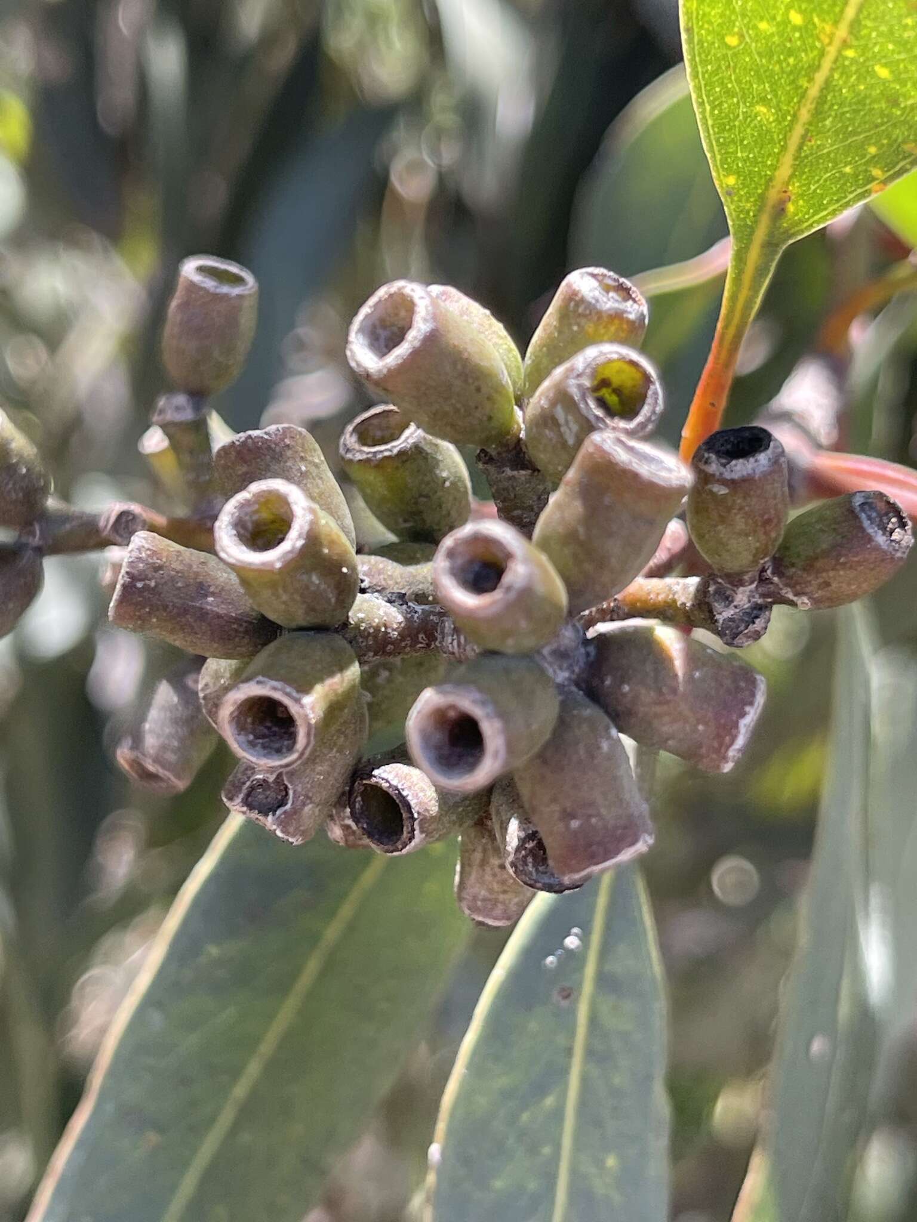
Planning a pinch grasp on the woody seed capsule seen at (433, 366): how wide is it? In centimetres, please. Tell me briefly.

Best guess: 0.7 cm.

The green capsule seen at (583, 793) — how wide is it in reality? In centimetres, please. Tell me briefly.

About 0.7 cm across.

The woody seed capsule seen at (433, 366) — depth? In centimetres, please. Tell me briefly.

12.0 cm, roughly.

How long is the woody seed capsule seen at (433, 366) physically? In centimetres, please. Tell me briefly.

Looks like 1.4 cm.

